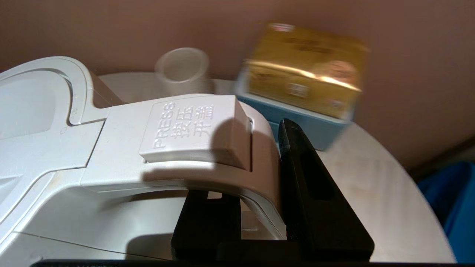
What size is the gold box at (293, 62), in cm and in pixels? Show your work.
True size ≈ 12.9 cm
Endpoints: (253, 52), (360, 81)
Apparent size = √((360 − 253)² + (81 − 52)²) = 111 px
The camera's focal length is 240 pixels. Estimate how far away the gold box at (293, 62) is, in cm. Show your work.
Distance from the camera = focal length × true size / apparent size = 240 × 12.9 / 111 = 27.9 cm
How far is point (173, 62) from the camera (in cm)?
38.2
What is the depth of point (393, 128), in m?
0.543
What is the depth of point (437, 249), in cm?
31.0
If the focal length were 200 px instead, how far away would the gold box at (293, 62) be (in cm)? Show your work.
Distance from the camera = focal length × true size / apparent size = 200 × 12.9 / 111 = 23.2 cm
